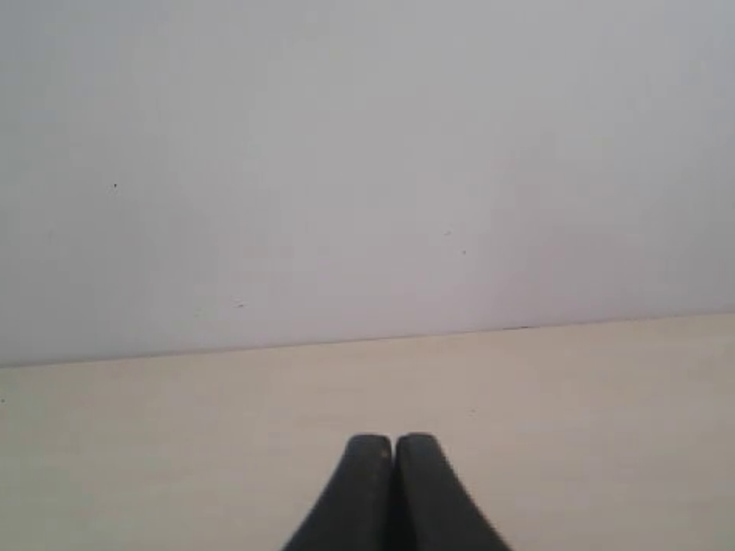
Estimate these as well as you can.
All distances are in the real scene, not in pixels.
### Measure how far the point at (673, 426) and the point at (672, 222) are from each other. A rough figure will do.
I'd say 0.21 metres.

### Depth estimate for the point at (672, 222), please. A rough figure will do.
The depth is 0.68 metres.

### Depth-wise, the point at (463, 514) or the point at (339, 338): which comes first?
the point at (463, 514)

